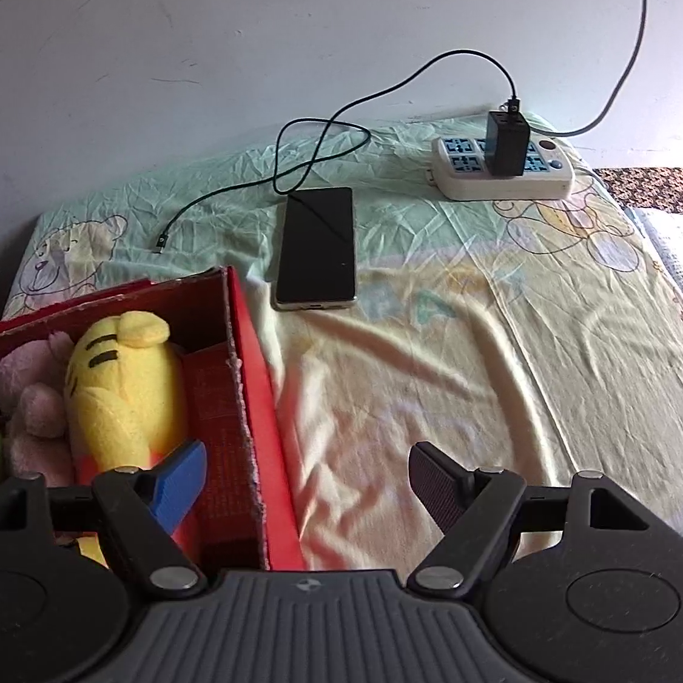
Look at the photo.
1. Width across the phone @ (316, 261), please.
7.2 cm
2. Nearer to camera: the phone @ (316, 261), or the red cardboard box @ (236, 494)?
The red cardboard box
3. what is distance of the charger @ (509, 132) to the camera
39.2 cm
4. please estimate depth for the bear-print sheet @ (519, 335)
36.9 cm
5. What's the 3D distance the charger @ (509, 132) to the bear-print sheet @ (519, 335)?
20.6 cm
